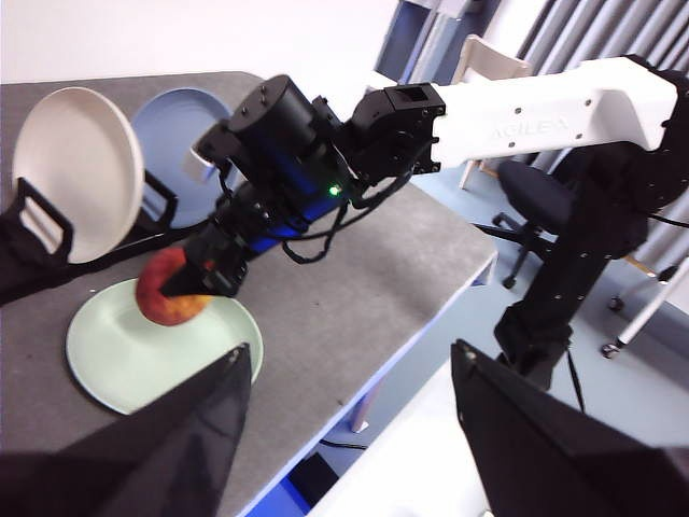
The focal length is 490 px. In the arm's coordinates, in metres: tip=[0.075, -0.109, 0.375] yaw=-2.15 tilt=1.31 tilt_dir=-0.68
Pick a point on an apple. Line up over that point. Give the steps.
Apple: at (166, 311)
Where the gripper would land: below the picture
Offset right in the picture ≈ -0.092 m
Offset up in the picture ≈ 0.277 m
Picture right, in the arm's axes = (cos(yaw), sin(yaw)) = (cos(-2.15), sin(-2.15)) = (-0.547, -0.837)
Picture up, in the arm's axes = (-sin(yaw), cos(yaw)) = (0.837, -0.547)
Move = offset right · picture right + offset up · picture up = -0.092 · (-0.547, -0.837) + 0.277 · (0.837, -0.547) = (0.282, -0.075) m
Goal = tip + move = (0.075, -0.109) + (0.282, -0.075) = (0.357, -0.184) m
Length of the move = √(0.282² + (-0.075)²) = 0.292 m
Lined up already (within 0.02 m)? 0.292 ≥ 0.02, so no
